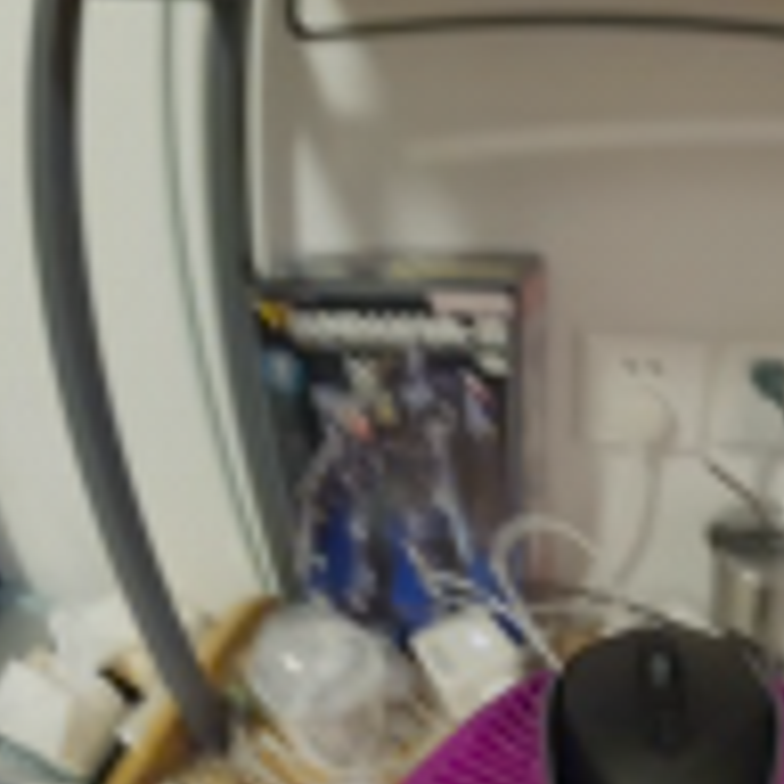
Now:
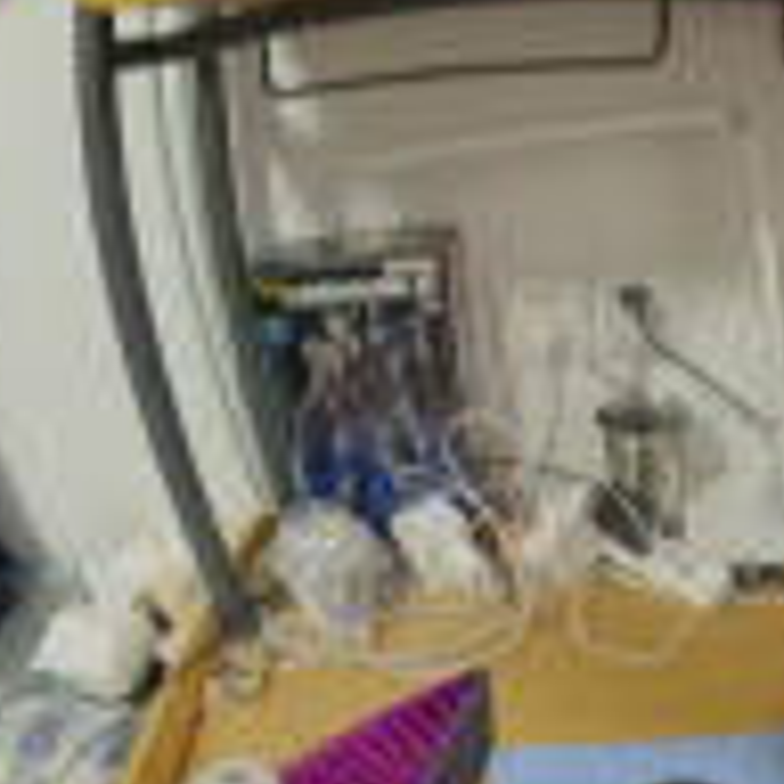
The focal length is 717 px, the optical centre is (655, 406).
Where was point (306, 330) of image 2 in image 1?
[320, 376]
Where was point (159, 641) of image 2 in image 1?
[124, 720]
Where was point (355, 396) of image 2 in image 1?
[380, 471]
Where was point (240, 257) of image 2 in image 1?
[248, 268]
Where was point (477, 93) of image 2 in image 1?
[586, 78]
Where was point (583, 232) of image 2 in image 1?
[712, 282]
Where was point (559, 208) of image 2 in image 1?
[683, 246]
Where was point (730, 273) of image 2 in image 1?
out of view
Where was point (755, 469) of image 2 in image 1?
out of view
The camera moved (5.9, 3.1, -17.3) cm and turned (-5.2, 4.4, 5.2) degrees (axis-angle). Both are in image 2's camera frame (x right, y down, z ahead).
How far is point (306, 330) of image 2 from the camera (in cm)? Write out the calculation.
In image 1: (320, 376)
Lens distortion: too large to triangulate
Estimated depth: about 58.9 cm
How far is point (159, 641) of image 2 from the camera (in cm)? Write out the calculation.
In image 1: (124, 720)
Lens distortion: too large to triangulate
Estimated depth: about 66.0 cm
